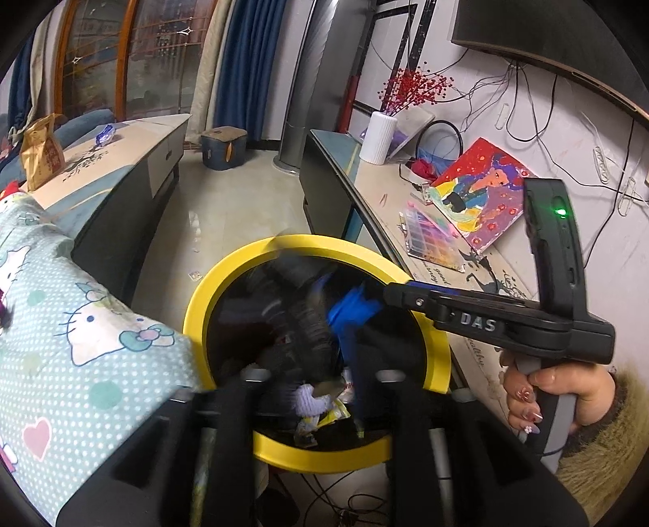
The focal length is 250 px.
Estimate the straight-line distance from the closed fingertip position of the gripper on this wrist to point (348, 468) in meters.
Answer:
0.114

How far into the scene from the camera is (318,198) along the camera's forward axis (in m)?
0.961

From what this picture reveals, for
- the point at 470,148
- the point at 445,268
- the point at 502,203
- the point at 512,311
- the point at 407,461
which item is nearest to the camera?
the point at 407,461

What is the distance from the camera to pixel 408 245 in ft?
1.618

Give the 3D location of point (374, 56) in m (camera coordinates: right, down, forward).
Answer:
(0.332, -1.364, 1.160)

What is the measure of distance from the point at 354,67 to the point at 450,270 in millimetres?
1579

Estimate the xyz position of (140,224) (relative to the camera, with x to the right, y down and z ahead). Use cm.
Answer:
(-69.6, -15.8, 75.4)

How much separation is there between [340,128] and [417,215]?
4.506 feet

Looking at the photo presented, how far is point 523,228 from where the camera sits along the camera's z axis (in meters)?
0.528

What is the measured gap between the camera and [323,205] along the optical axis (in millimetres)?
903

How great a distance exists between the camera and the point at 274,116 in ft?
5.586

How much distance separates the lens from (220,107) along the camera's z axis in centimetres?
143.1

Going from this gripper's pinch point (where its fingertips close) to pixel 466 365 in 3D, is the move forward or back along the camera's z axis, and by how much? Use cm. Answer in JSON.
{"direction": "forward", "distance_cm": 18.9}

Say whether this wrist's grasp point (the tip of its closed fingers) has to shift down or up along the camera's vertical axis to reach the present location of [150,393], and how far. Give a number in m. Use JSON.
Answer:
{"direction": "down", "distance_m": 0.040}

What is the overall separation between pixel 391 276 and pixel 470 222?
45.2cm

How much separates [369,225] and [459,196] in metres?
0.322

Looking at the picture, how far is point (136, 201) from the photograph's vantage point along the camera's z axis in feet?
2.196

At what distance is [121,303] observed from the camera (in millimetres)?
170

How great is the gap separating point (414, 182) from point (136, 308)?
1.070 meters

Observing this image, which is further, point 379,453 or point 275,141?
point 275,141

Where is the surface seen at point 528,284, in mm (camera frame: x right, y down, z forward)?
(573, 52, 519)

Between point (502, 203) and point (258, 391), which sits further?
point (502, 203)

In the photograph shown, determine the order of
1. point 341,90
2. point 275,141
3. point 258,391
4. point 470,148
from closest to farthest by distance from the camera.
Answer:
point 258,391 → point 470,148 → point 341,90 → point 275,141

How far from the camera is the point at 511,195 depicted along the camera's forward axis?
51.0cm

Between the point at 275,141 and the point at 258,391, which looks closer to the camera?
the point at 258,391

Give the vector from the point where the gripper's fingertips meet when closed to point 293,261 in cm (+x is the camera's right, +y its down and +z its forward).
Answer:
(-3.6, -4.1, 17.7)

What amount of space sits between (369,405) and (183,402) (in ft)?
0.207
